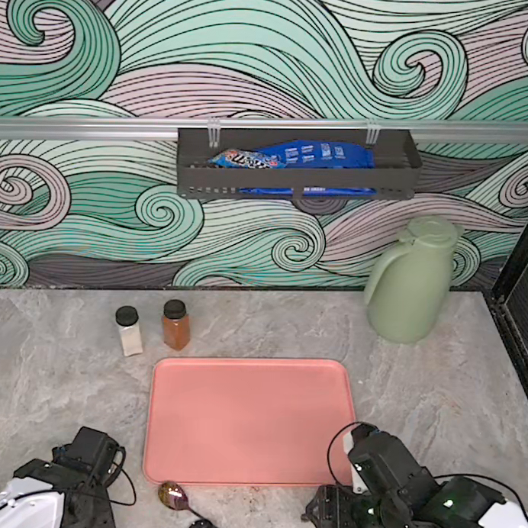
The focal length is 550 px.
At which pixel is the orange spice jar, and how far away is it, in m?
(176, 321), 1.077 m
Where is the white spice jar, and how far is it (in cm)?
(127, 316), 105.9 cm
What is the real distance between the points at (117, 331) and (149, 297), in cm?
18.1
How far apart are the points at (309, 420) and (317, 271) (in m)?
0.388
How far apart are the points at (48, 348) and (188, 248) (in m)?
0.360
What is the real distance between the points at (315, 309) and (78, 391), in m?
0.529
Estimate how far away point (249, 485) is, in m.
0.939
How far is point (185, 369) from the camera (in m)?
1.102
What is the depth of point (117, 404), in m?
1.046
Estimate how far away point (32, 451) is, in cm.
98.1
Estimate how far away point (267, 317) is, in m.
1.192
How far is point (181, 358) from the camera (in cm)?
110.6
